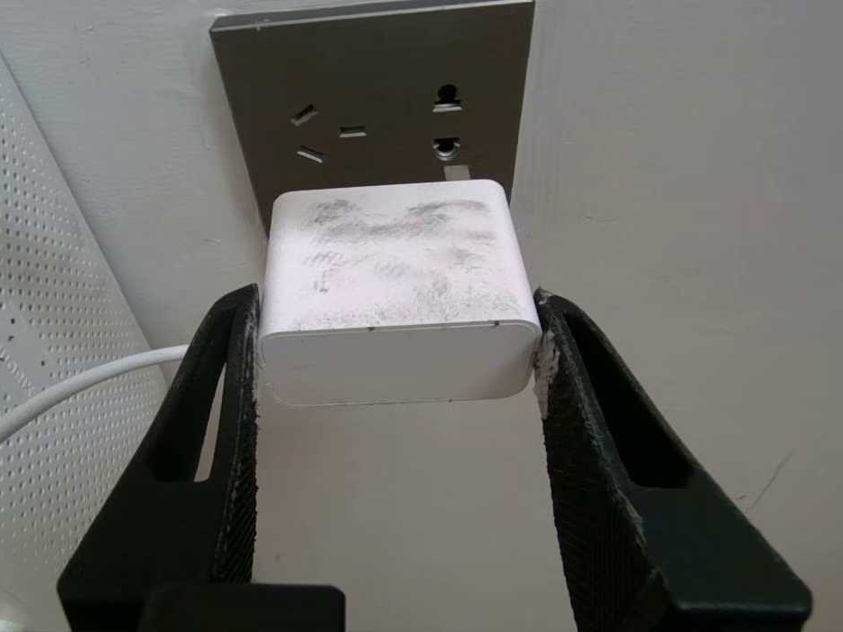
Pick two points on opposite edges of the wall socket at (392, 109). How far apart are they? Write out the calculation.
Physical size ~ 7.9 cm
Edge pixels: (235, 124), (522, 98)
Size in the image = sqrt((522 - 235)**2 + (124 - 98)**2) = 288 px
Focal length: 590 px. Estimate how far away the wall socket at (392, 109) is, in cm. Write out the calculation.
Depth = focal length * physical size / size in the image = 590 * 7.9 / 288 = 16.2 cm
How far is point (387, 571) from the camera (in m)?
0.486
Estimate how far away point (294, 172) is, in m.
0.176
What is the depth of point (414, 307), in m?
0.124
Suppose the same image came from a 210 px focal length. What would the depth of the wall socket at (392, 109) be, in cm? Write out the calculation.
Depth = focal length * physical size / size in the image = 210 * 7.9 / 288 = 5.8 cm
